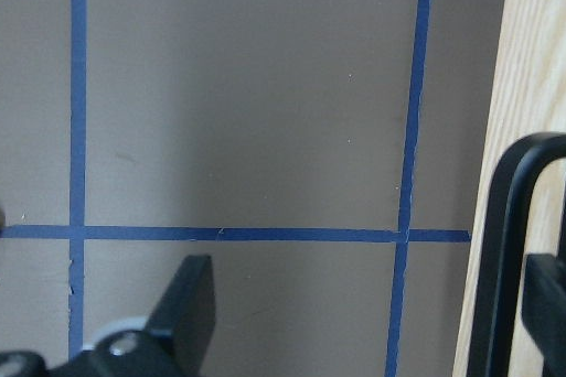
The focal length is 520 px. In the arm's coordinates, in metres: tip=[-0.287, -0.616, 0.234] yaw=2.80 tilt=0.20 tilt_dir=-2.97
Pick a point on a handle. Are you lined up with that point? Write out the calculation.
Handle: at (509, 257)
Where the gripper would land: (298, 164)
Error right in the picture ~ 0.034 m
Error up in the picture ~ 0.009 m (measured in the arm's xy plane; from this camera angle, the point appears below the landing spot)
Picture right, in the arm's axes = (cos(yaw), sin(yaw)) = (cos(2.80), sin(2.80)) = (-0.942, 0.335)
Picture up, in the arm's axes = (-sin(yaw), cos(yaw)) = (-0.335, -0.942)
Move = error right * picture right + error up * picture up = 0.034 * (-0.942, 0.335) + 0.009 * (-0.335, -0.942) = (-0.035, 0.003) m
Goal = tip + move = (-0.287, -0.616) + (-0.035, 0.003) = (-0.322, -0.613) m
Length of the move = sqrt((-0.035)**2 + 0.003**2) = 0.035 m
Lined up (within 0.02 m)? 0.035 >= 0.02, so no
